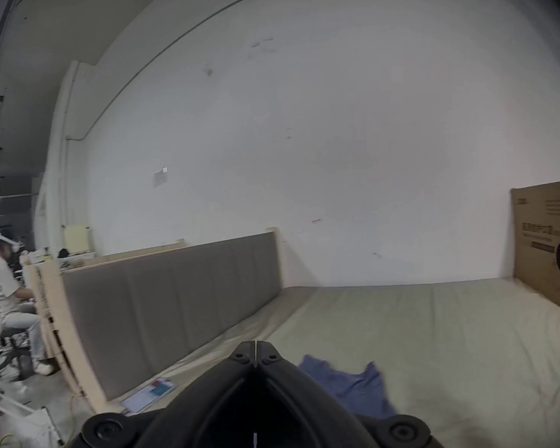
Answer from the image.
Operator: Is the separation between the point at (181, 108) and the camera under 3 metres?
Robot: yes
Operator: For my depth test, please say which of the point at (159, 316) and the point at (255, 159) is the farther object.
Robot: point at (255, 159)
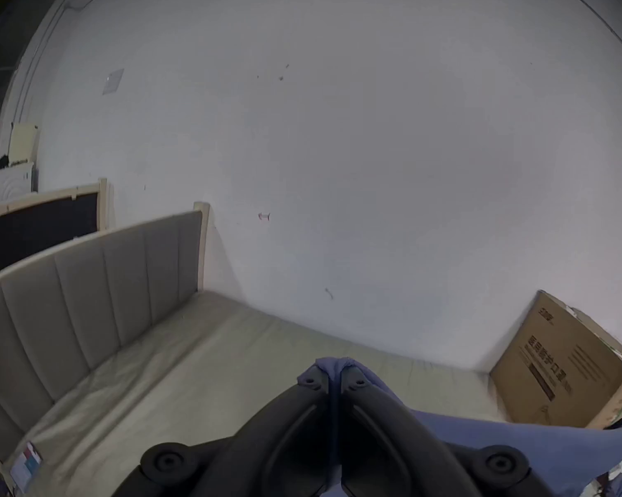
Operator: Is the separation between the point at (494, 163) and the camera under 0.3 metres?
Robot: no
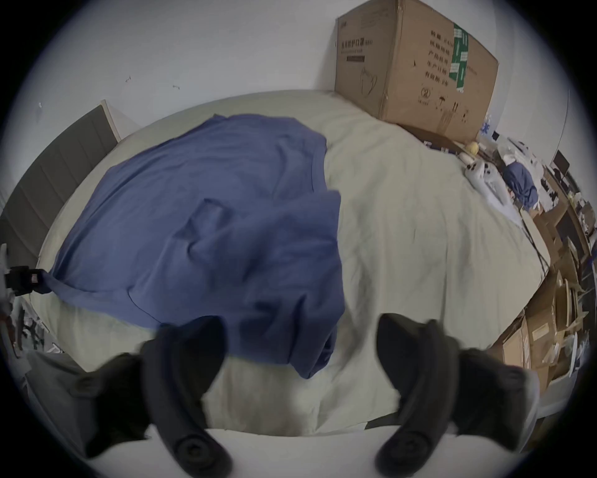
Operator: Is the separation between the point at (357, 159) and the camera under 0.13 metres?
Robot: no
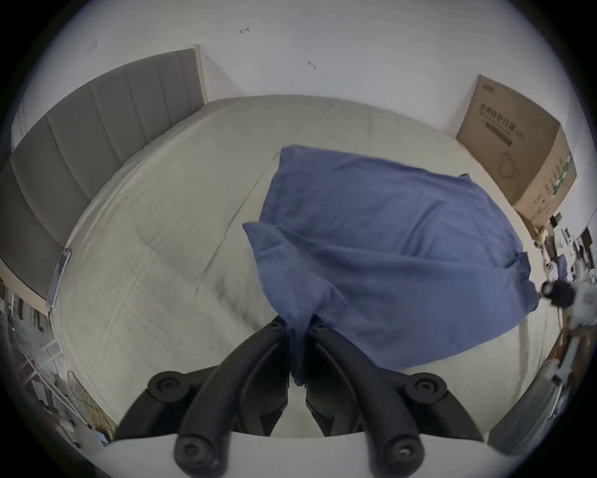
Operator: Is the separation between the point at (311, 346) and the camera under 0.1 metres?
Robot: yes
